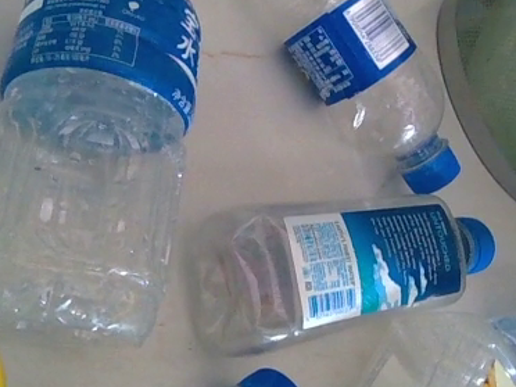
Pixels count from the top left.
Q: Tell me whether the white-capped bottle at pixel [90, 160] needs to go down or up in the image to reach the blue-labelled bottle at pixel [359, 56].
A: Up
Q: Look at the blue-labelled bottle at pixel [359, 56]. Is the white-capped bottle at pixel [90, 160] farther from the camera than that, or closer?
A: Closer
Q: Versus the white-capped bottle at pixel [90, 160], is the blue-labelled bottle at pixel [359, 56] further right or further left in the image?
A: Right
